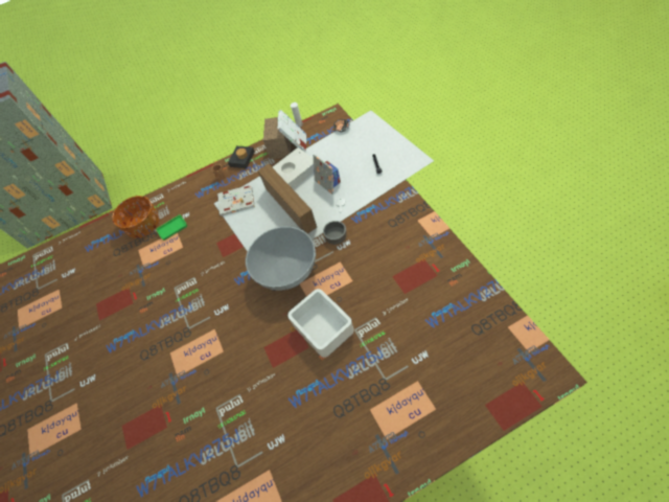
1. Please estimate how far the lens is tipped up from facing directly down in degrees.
34 deg
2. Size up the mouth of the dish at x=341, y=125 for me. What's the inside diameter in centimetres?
4.6 cm
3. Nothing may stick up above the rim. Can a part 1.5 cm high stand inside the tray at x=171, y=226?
no
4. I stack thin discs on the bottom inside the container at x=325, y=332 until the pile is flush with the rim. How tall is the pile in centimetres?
4.5 cm
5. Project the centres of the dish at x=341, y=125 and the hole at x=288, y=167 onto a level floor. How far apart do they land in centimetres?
24.0 cm
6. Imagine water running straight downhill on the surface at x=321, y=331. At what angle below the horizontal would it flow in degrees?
0 deg
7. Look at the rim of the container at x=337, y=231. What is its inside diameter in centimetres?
5.5 cm
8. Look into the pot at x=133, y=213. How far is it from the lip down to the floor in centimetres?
5.6 cm
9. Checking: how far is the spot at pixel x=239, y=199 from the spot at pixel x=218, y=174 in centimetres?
13.2 cm
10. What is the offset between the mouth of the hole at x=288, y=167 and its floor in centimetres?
1.6 cm
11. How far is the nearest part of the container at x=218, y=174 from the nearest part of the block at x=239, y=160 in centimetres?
2.9 cm
